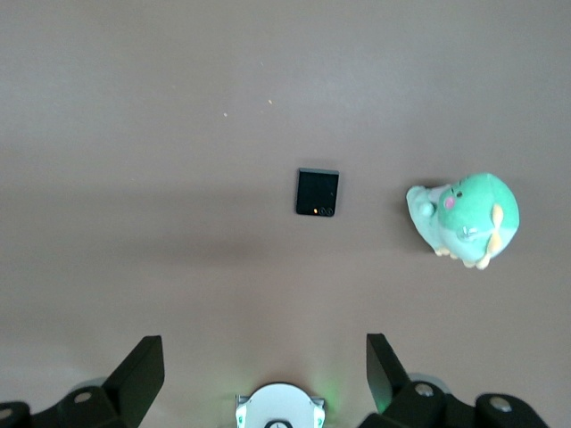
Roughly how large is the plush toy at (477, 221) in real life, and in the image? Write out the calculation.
True span ≈ 15.5 cm
Edges: (420, 233), (518, 213)
Span in pixels = √((518 − 420)² + (233 − 213)²) = 100 px
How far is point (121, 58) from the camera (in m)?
0.580
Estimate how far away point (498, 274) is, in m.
0.659
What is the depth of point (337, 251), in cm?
65.4
